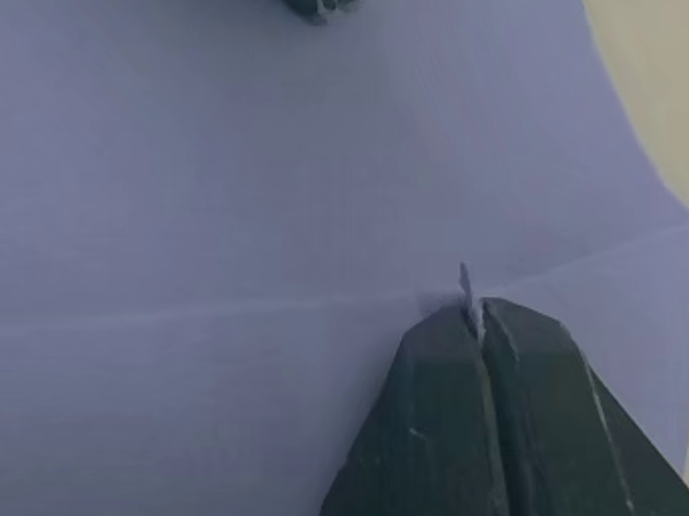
What's the z-distance of the spot at pixel 479,422 from the camera in cm? Answer in a sentence. -> The image puts the spot at pixel 479,422 at a depth of 6.7 cm.
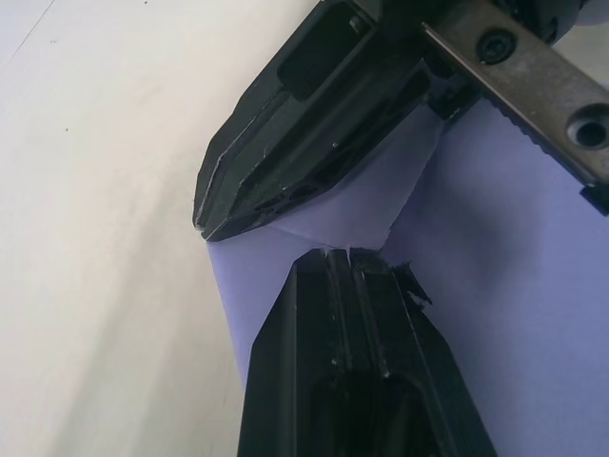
What's the z-distance of the spot at pixel 304,51 from the camera in cm? Answer in a sentence. -> The image puts the spot at pixel 304,51 at a depth of 7.9 cm.
